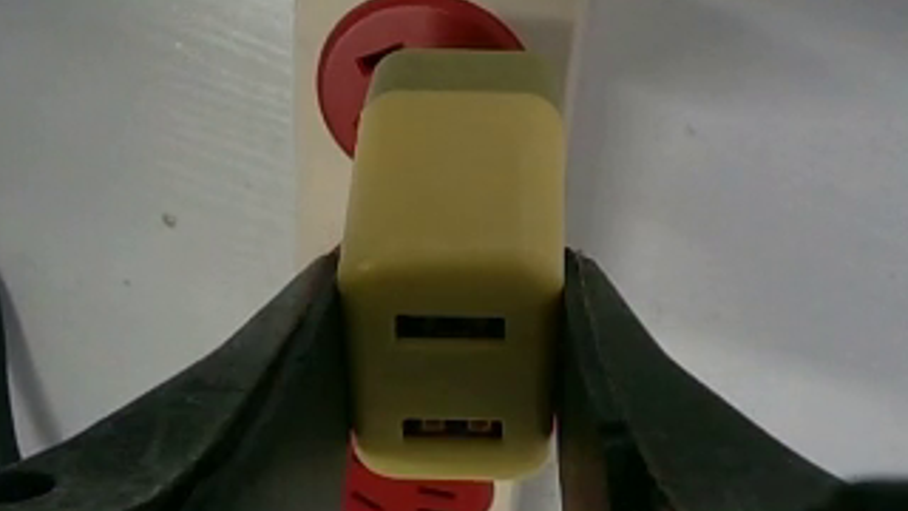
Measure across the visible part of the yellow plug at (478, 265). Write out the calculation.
Real size ≈ 2.6 cm
Opposite edges: (339, 265), (563, 265)
Size in the image = 563 − 339 = 224 px
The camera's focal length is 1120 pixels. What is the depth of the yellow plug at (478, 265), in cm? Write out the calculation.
Depth = focal length × real size / size in the image = 1120 × 2.6 / 224 = 13.0 cm
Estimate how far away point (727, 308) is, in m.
0.230
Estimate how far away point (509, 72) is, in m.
0.157
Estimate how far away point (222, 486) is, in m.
0.073
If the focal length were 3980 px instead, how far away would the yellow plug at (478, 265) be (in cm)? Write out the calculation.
Depth = focal length × real size / size in the image = 3980 × 2.6 / 224 = 46.2 cm
